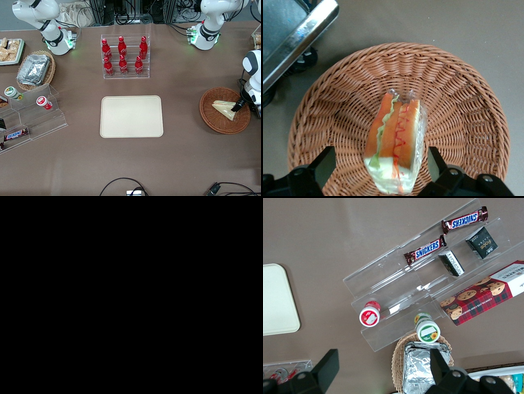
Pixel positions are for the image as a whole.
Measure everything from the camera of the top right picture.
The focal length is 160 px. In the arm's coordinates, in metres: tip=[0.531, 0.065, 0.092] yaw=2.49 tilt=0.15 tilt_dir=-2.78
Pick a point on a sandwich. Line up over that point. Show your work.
Sandwich: pixel (396, 145)
Where the gripper would land: (382, 150)
Error right in the picture: about 0.011 m
Error up in the picture: about 0.013 m
Picture right, in the arm's axes = (cos(yaw), sin(yaw)) = (cos(2.49), sin(2.49)) = (-0.795, 0.606)
Picture up, in the arm's axes = (-sin(yaw), cos(yaw)) = (-0.606, -0.795)
Move = error right * picture right + error up * picture up = 0.011 * (-0.795, 0.606) + 0.013 * (-0.606, -0.795) = (-0.017, -0.004) m
Goal = tip + move = (0.531, 0.065) + (-0.017, -0.004) = (0.514, 0.061) m
Distance to move = sqrt((-0.017)^2 + (-0.004)^2) = 0.017 m
Lined up before the move (within 0.02 m)? 0.017 < 0.02, so yes
